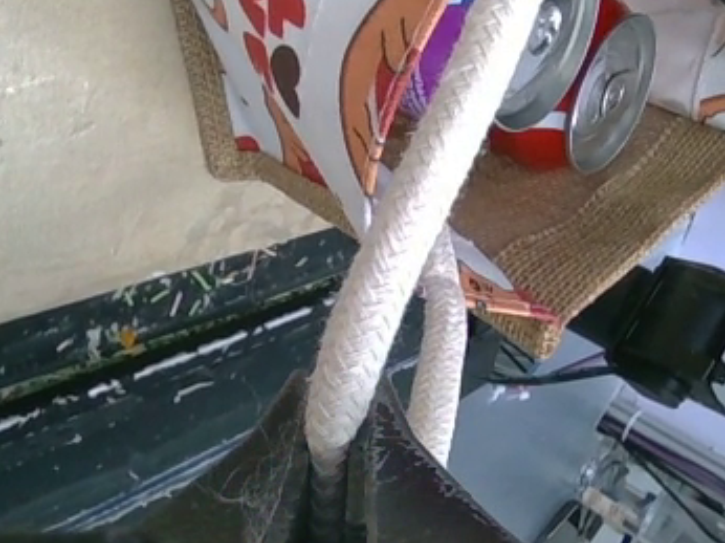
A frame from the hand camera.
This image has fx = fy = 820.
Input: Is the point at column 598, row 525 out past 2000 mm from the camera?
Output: No
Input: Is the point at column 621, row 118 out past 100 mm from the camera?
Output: Yes
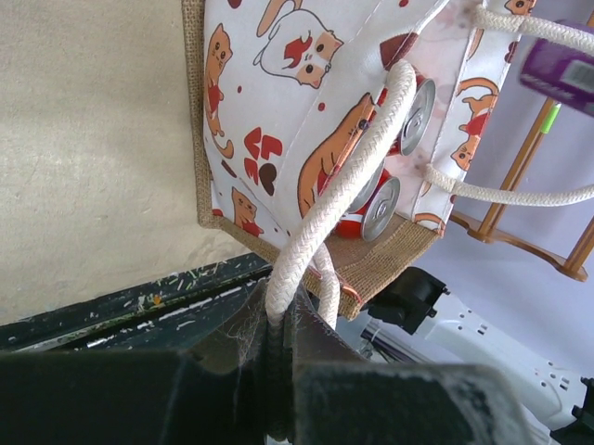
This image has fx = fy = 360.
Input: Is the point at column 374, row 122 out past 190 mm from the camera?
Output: No
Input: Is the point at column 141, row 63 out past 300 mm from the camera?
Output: No
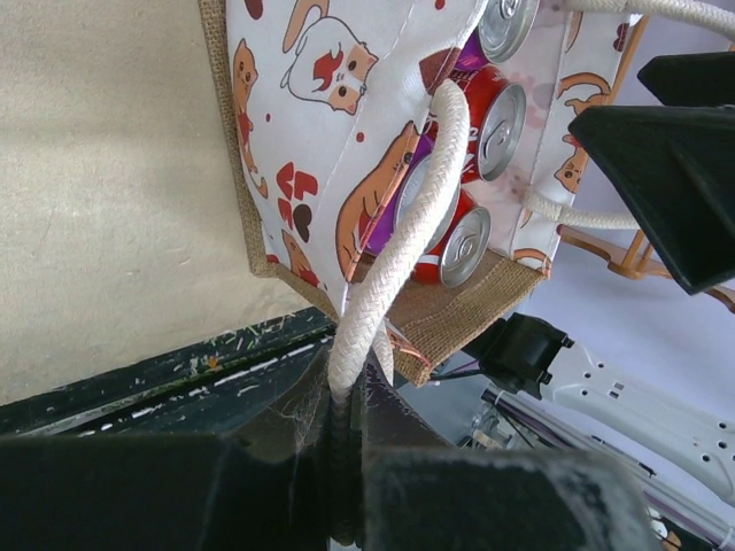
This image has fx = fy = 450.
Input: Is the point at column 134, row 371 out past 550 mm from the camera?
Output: No
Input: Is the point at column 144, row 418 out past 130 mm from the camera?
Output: Yes
